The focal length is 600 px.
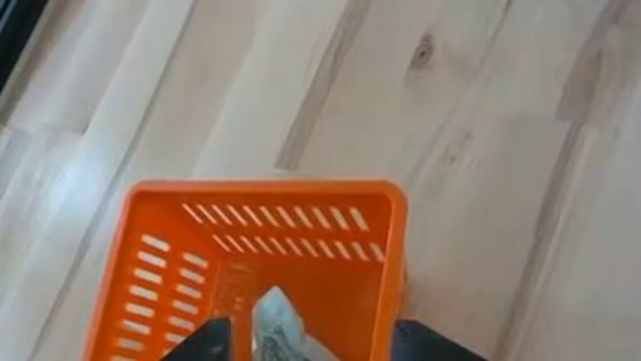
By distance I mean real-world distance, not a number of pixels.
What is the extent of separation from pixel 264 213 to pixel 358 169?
59 millimetres

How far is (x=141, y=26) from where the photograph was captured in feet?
1.155

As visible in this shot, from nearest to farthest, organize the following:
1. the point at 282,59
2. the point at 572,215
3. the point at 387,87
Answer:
the point at 572,215 → the point at 387,87 → the point at 282,59

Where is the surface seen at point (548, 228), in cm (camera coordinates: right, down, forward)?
(8.1, 1.8, 22.1)

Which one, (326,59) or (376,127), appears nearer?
(376,127)

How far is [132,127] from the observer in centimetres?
32.2

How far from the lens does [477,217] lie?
233 millimetres

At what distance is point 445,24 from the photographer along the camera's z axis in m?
0.273

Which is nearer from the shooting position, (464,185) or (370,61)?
(464,185)

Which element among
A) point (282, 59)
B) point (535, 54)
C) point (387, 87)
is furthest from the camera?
point (282, 59)

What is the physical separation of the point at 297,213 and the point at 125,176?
0.139 metres

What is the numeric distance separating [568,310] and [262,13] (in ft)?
0.677

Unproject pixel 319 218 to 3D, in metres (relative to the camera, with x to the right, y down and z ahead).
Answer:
(-0.001, 0.014, 0.212)

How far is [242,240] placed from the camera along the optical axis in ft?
0.798

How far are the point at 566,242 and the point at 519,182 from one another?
2.9cm

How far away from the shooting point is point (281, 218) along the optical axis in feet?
0.719

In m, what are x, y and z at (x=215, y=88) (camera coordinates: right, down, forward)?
(-0.055, -0.047, 0.310)

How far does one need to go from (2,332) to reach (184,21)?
20.0 cm

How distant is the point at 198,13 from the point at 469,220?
0.642 ft

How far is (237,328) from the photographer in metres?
0.247

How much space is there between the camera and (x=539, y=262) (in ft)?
0.715

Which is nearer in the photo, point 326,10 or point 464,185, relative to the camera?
point 464,185

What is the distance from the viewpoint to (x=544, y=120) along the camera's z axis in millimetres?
239
